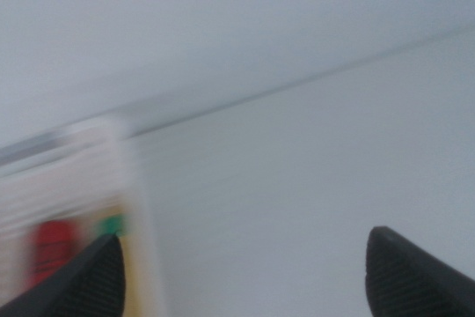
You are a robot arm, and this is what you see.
Rotating the picture 90 degrees counterclockwise, which would sit farther right, the red can at pixel x=54, y=251 or the dustbin at pixel x=54, y=194?
Answer:
the red can
Suppose the wrist-camera picture is spun 180 degrees. Of the dustbin at pixel x=54, y=194 or the red can at pixel x=54, y=251, which ends up closer to the image's top?
Answer:
the red can
One statement says the red can at pixel x=54, y=251 is right of the image centre; another says it is left. Which should be accepted, the second or the first?
Answer:
the second
For 'the gripper does not have the dustbin at pixel x=54, y=194 on its ___ side' to be inaccurate in the camera view, which word goes in the blank, right or left?
Answer:
left
Turning the camera which way, left or right, would succeed in moving the red can at pixel x=54, y=251 toward the centre of the frame?
Answer:
left
